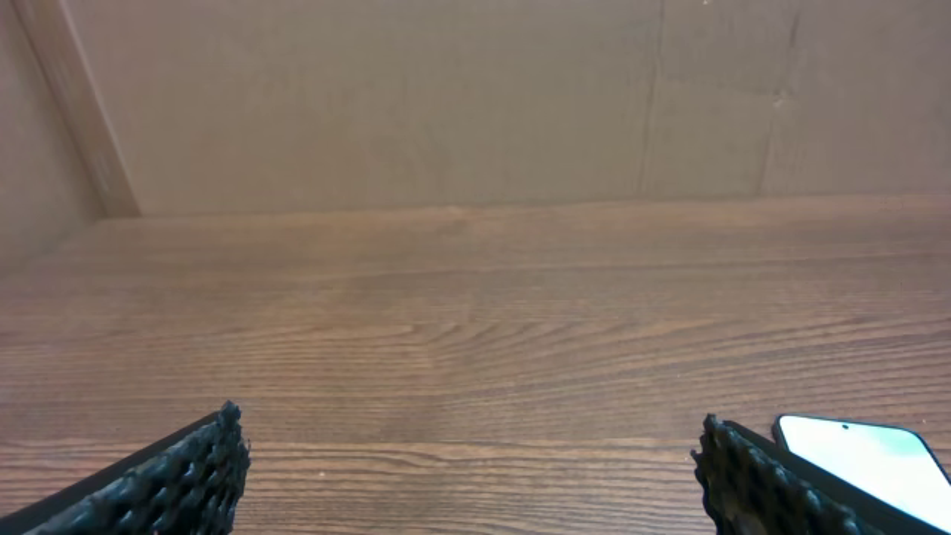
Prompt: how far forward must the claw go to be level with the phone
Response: around 12.5 cm

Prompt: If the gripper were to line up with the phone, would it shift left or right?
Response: right

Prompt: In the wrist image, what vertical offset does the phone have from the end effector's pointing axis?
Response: down by 14.0 cm

